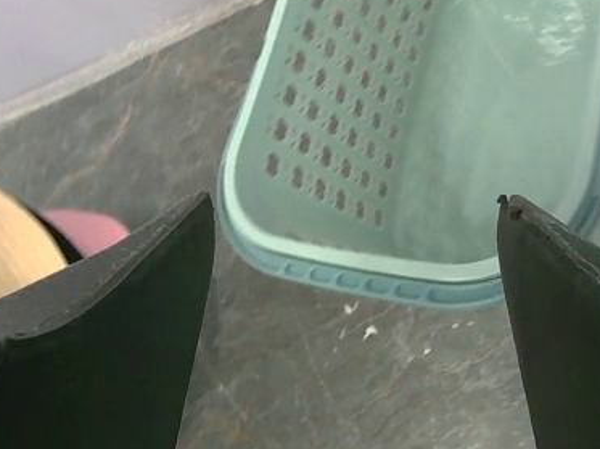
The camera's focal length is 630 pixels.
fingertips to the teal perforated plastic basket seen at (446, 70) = 0.359 metres
